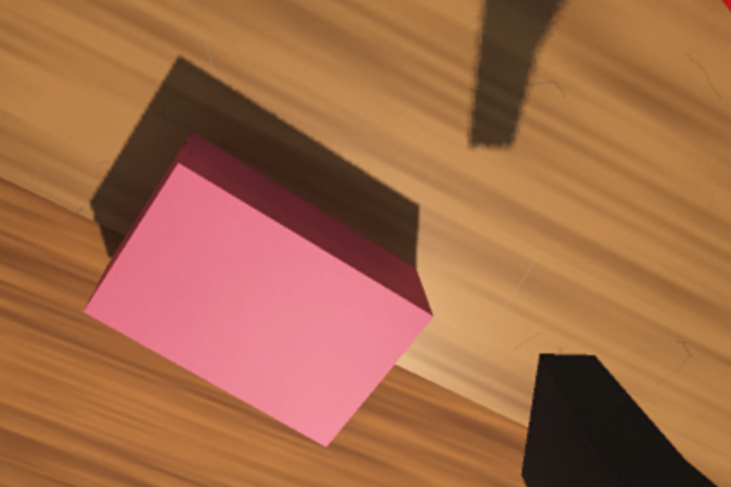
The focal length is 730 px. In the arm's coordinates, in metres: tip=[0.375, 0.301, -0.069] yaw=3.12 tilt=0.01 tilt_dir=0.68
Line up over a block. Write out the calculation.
Block: at (261, 292)
Where the gripper would land: (224, 306)
Offset right in the image ≈ 0.007 m
Offset up in the image ≈ 0.003 m
Image right, in the arm's axes = (cos(yaw), sin(yaw)) = (cos(3.12), sin(3.12)) = (-1.000, 0.022)
Image up, in the arm's axes = (-sin(yaw), cos(yaw)) = (-0.022, -1.000)
Move = offset right × image right + offset up × image up = 0.007 × (-1.000, 0.022) + 0.003 × (-0.022, -1.000) = (-0.007, -0.003) m
New position = tip + move = (0.375, 0.301) + (-0.007, -0.003) = (0.368, 0.298) m
Length of the move = √((-0.007)² + (-0.003)²) = 0.008 m
Lined up to begin with (within 0.02 m)? 0.008 < 0.02, so yes
